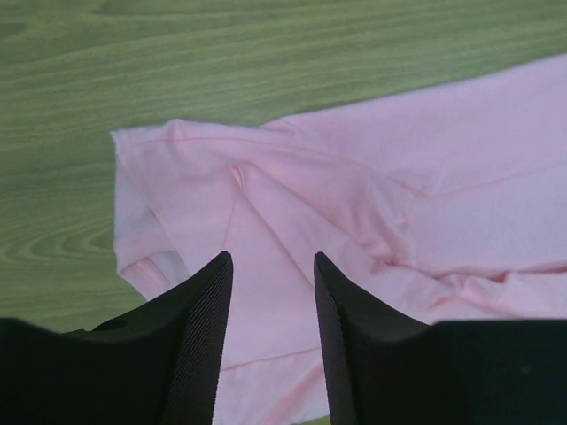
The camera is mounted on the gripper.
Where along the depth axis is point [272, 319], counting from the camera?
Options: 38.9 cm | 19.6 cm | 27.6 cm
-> 27.6 cm
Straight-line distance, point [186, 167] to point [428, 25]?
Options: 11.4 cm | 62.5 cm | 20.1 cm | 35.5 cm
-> 20.1 cm
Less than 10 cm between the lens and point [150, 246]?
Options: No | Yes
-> No
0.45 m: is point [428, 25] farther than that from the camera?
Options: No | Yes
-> No
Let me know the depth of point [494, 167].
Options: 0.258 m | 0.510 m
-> 0.258 m
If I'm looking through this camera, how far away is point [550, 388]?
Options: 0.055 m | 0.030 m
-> 0.030 m
